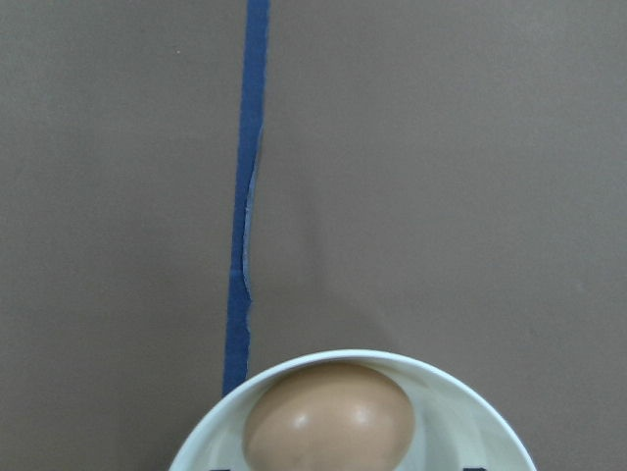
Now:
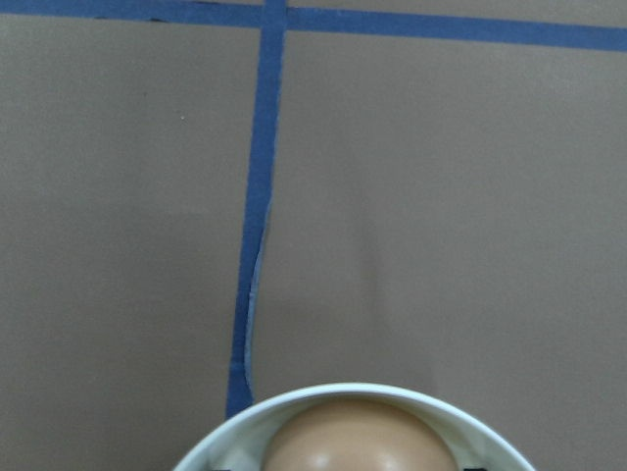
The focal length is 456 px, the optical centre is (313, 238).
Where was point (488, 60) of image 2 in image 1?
out of view
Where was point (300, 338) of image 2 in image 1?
[292, 247]
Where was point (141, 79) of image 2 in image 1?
[139, 17]
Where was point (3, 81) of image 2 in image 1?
[8, 20]
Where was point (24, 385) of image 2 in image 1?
[40, 296]
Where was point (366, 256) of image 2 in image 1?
[350, 174]
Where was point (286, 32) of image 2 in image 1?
out of view
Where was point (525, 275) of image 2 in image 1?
[491, 187]
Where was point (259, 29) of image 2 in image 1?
out of view
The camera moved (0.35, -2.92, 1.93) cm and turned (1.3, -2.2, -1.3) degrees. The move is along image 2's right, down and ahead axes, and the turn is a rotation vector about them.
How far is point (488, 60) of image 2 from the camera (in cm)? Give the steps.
In image 1: out of view, so can't triangulate
Estimated depth ≈ 18.3 cm
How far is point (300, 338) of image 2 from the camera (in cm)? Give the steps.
In image 1: (292, 247)
Lens distortion: small
With the camera's turn undone = (292, 247) rotated by (-1.3, 2.2, 1.3) degrees = (309, 257)
Parallax in y = 257 - 338 = -81 px
Pixels from centre = 257 - 238 = 19 px
Depth = (focal length × move down - pixels from centre × move ahead) / parallax = (456 × (-2.92) - 19 × 1.93) / (-81) = (-1331.52 - 36.67) / (-81) = -1368.19 / (-81) = 16.9 cm
